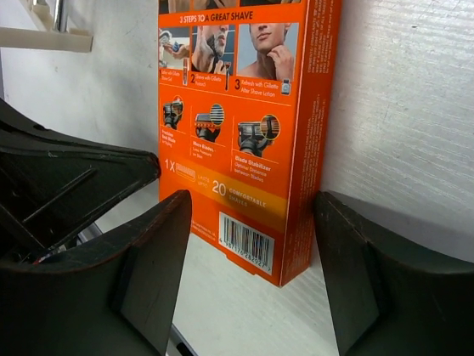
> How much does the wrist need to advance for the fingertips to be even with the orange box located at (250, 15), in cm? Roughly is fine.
Approximately 4 centimeters.
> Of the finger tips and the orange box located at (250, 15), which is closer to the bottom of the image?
The finger tips.
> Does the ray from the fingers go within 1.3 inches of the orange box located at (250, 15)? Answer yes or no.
No.
